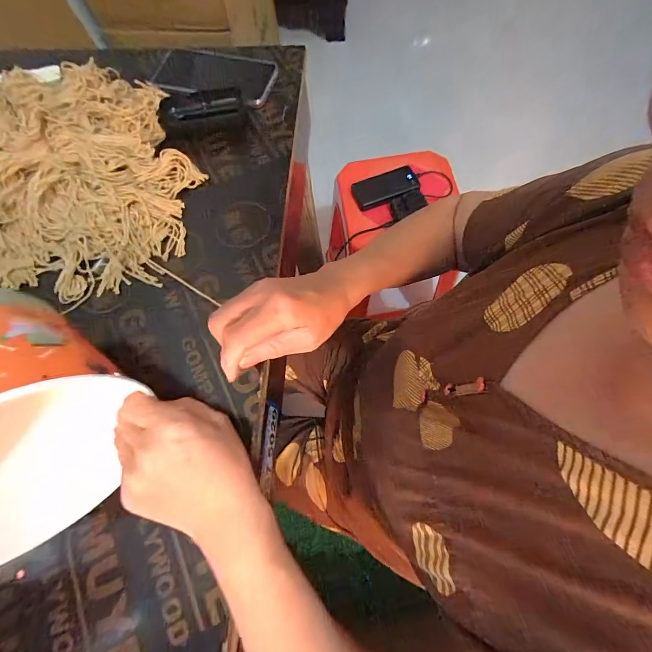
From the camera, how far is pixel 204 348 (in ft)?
1.088

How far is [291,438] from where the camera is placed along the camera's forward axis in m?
0.567

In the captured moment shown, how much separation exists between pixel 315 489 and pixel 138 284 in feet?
1.247

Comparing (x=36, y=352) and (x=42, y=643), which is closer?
(x=36, y=352)

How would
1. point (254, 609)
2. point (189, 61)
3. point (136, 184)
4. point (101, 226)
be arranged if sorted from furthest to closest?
1. point (189, 61)
2. point (136, 184)
3. point (101, 226)
4. point (254, 609)

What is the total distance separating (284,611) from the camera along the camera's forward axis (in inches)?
8.86

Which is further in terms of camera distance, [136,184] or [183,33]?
[183,33]

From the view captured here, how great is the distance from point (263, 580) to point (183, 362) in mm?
199

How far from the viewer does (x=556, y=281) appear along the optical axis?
21.3 centimetres

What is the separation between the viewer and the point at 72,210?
13.53 inches

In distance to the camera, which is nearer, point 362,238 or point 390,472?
point 390,472

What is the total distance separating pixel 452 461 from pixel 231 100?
0.489 meters

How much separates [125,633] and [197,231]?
1.208 feet

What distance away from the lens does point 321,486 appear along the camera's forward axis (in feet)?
1.648

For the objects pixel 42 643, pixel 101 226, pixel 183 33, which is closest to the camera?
pixel 42 643

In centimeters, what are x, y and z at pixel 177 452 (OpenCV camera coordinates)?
(-10.1, 8.6, 22.6)

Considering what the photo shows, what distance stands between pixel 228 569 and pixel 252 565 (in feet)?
0.058

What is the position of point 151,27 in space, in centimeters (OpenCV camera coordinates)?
(-56.2, -96.7, 104.3)

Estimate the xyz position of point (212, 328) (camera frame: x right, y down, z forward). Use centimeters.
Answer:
(-8.9, 0.2, 25.7)

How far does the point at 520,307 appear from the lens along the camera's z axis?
0.737 ft

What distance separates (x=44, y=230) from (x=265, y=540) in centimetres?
37.5

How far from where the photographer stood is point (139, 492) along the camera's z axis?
224 millimetres

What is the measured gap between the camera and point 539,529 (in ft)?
0.512
